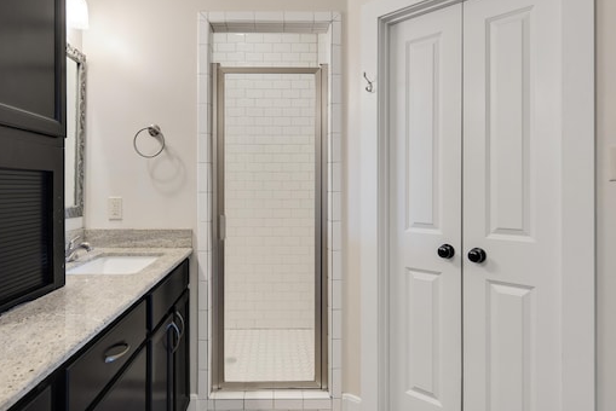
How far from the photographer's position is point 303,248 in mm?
3205

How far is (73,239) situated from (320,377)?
1473 mm

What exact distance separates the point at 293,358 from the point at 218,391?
61cm

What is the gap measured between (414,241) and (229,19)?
144 centimetres

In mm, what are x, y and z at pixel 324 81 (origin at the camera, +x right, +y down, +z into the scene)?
(92, -699, 2297)

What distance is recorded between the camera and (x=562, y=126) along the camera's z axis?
4.88 ft

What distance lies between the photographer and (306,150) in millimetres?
3092

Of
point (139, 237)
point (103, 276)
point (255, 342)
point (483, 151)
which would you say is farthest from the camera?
point (255, 342)

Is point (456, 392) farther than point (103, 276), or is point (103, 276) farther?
point (456, 392)

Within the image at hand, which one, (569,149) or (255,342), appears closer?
(569,149)

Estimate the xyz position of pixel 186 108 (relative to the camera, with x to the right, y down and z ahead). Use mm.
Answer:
(-629, -505, 2066)

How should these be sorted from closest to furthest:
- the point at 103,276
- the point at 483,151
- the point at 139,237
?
the point at 103,276
the point at 483,151
the point at 139,237

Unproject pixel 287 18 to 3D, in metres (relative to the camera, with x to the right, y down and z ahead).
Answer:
(-0.11, -0.96, 2.06)

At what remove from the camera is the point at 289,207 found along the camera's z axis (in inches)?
125

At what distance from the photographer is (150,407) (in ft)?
4.59

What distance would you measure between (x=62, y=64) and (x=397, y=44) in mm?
1455

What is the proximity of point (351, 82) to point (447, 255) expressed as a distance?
37.2 inches

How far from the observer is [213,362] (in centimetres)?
220

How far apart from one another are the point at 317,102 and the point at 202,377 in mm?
1591

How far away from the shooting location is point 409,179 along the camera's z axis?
1.95 m

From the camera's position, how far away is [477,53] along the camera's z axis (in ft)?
5.71

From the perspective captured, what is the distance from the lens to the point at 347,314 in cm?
210

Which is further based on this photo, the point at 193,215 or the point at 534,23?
the point at 193,215
